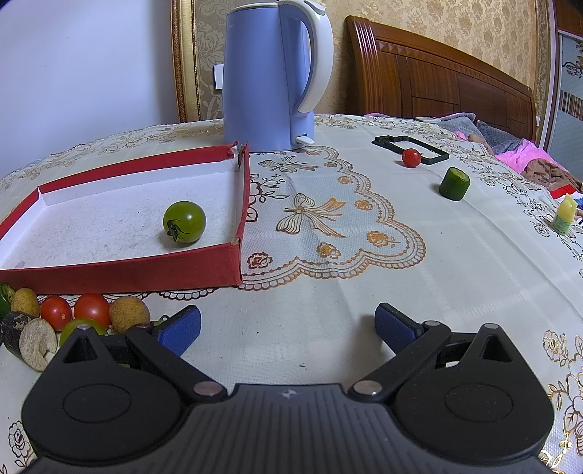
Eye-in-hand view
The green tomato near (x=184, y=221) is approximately 3.2 cm in width.
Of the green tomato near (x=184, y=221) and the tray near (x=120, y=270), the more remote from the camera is the green tomato.
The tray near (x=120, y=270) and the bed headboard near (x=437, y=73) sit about 133.7 cm from each other.
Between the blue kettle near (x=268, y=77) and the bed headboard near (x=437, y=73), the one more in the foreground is the blue kettle.
